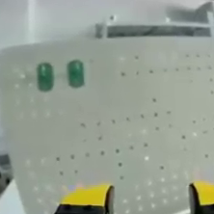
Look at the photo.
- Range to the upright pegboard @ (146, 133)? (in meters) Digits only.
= 0.356
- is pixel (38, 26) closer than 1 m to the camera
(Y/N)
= N.
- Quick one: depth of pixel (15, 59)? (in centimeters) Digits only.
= 31.5
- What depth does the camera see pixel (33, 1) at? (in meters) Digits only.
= 2.544
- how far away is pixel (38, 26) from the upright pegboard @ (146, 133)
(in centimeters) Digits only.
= 273.3
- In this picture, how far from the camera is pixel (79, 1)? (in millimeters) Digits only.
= 2627
